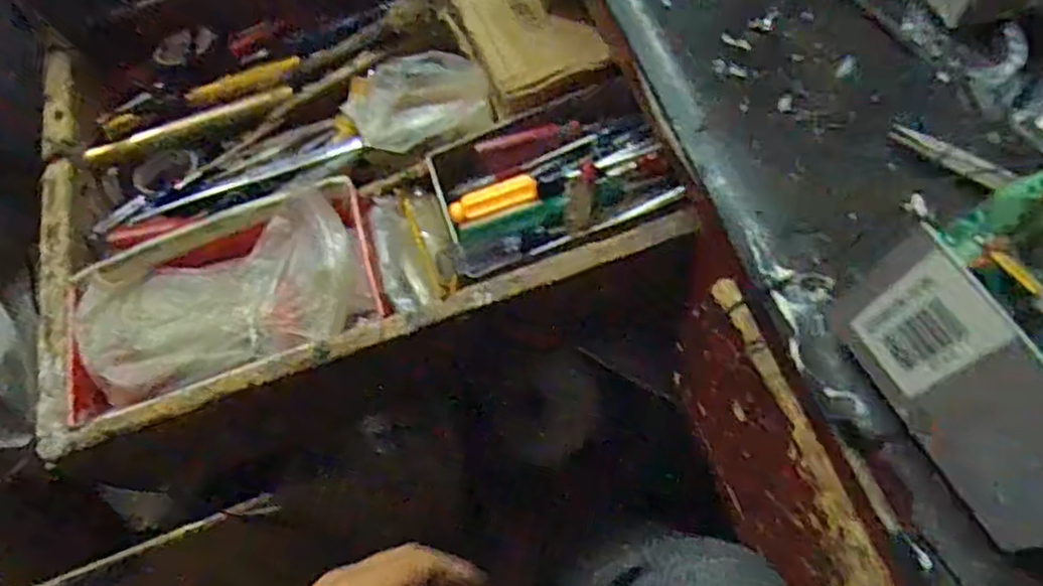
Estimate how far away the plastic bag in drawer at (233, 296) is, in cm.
47.2
